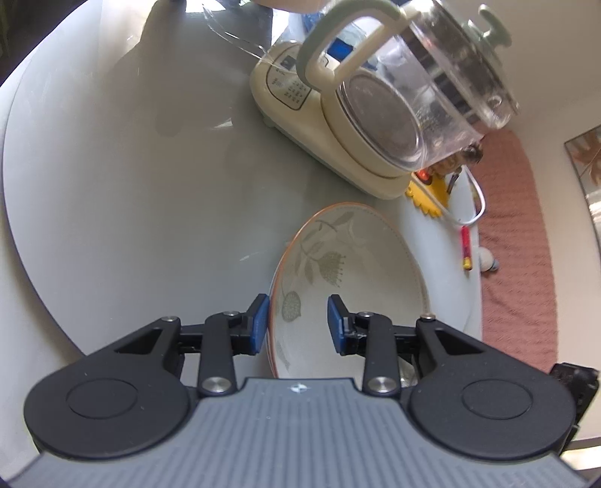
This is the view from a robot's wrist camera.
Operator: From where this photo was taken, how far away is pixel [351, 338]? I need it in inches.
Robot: 4.2
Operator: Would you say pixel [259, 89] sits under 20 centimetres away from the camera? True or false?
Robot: false
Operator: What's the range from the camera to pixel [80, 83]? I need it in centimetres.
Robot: 17.3
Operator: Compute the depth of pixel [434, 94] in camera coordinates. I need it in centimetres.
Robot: 19.0
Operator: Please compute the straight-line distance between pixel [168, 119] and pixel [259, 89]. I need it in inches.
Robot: 3.5
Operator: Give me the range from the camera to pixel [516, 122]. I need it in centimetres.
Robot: 142.0
